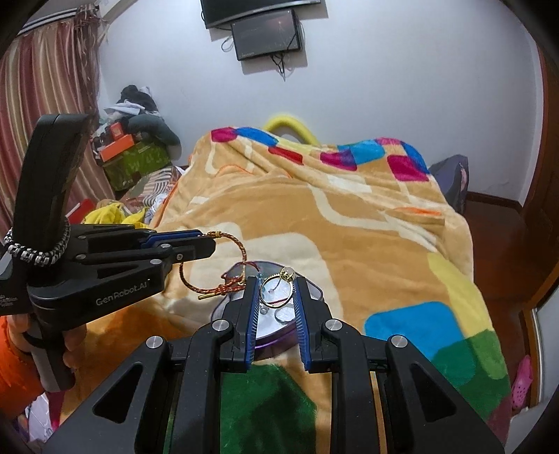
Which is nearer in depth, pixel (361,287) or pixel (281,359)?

Pixel (281,359).

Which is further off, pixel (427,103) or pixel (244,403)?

Pixel (427,103).

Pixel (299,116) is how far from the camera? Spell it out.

One thousand two hundred millimetres.

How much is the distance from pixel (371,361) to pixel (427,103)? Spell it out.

One thousand four hundred twenty-nine millimetres.

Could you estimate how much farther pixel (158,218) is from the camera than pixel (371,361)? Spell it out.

Four hundred eighty-six millimetres.

